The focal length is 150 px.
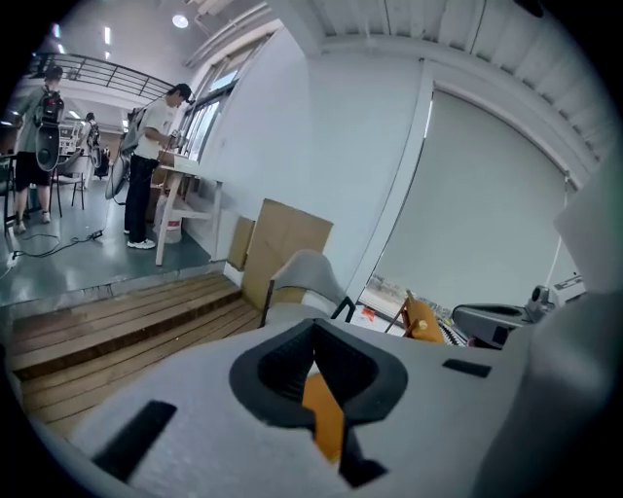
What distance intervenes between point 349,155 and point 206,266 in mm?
1482

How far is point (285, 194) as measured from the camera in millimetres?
1100

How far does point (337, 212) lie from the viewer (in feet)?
3.135

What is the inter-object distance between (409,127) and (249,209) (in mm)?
1407

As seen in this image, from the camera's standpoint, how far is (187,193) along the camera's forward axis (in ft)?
4.619

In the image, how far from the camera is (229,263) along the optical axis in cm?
133.6

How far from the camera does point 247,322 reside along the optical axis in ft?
3.340

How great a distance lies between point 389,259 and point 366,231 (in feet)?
1.107

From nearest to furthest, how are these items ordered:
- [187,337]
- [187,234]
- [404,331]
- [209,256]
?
1. [187,337]
2. [404,331]
3. [209,256]
4. [187,234]

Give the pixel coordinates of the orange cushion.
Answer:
[326,417]

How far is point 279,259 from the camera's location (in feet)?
3.700

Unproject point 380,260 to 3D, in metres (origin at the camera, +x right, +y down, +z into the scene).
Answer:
(0.524, 0.084, 1.061)

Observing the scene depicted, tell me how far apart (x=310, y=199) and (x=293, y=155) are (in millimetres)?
415

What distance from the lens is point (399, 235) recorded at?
98.6 cm

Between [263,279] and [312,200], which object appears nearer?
[312,200]

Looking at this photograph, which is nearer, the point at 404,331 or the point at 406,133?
the point at 406,133

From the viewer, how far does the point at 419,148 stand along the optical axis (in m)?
0.683

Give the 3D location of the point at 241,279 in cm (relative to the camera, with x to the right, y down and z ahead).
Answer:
(-66.0, 28.9, 130.0)
